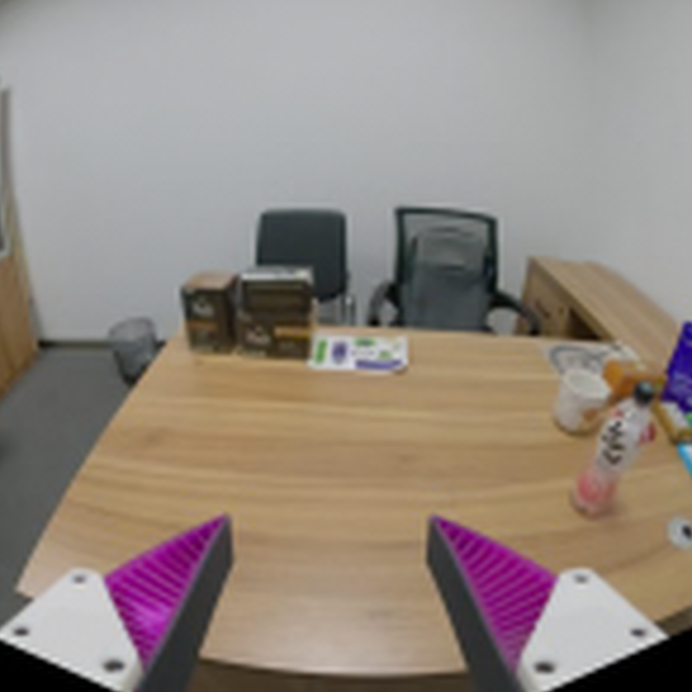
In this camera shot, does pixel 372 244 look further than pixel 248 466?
Yes

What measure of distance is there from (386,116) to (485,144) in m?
0.474

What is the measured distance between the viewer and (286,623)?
36.7 cm

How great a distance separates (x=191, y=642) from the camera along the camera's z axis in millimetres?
86

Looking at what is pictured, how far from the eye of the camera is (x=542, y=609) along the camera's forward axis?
83mm

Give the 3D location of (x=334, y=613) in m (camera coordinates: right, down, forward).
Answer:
(-0.011, 0.288, 0.381)

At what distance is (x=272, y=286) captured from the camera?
755mm

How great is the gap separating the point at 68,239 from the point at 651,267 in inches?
111.41

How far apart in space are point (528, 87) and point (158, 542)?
2.129m

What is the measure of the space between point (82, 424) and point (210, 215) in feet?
3.803

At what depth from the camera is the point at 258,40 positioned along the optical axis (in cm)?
144.8

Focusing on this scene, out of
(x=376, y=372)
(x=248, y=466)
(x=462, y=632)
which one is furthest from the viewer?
(x=376, y=372)

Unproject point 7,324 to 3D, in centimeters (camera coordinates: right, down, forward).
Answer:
(-188.9, -15.3, 173.1)

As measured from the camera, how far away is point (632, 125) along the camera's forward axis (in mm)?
1248

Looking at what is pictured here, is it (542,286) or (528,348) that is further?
(542,286)

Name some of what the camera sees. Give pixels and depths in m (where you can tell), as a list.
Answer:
- long wooden table (324, 457): 0.595 m
- white cup (585, 391)
- small white-blue pack (362, 353): 0.857 m

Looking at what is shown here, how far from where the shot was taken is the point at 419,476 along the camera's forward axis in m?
0.567

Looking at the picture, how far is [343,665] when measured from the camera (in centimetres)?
32.5
